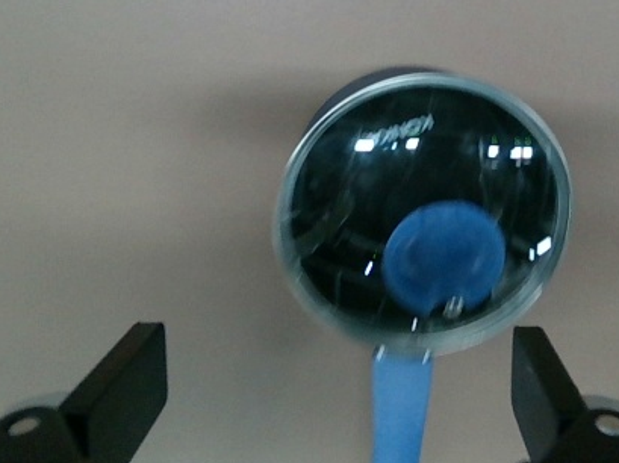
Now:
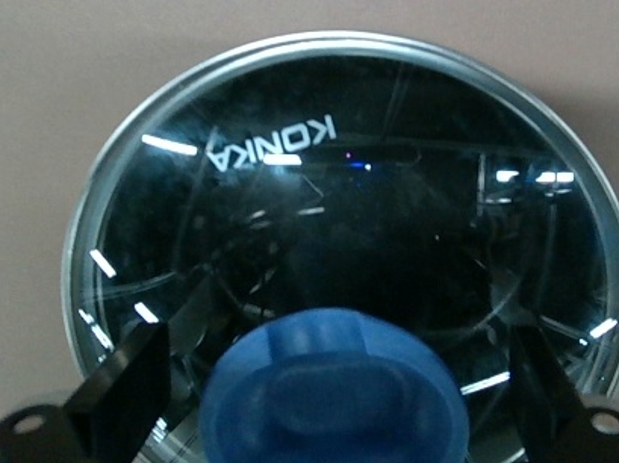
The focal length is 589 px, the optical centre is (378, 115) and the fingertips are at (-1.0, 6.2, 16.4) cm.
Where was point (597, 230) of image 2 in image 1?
[553, 175]
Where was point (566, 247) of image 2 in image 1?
[536, 187]
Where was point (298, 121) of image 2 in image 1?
[412, 118]
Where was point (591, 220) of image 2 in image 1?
[550, 170]
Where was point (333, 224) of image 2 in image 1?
[428, 173]
